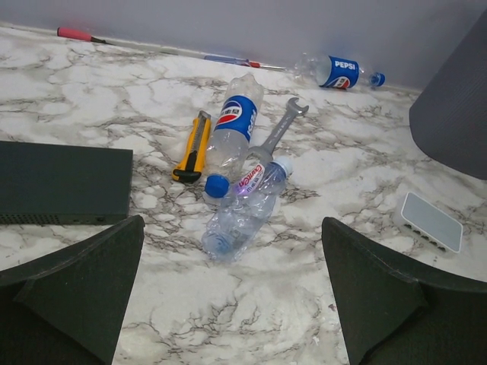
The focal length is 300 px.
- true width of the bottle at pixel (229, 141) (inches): 2.1
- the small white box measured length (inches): 4.4
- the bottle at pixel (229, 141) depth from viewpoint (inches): 16.3
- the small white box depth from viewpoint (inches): 18.4
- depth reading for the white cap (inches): 17.1
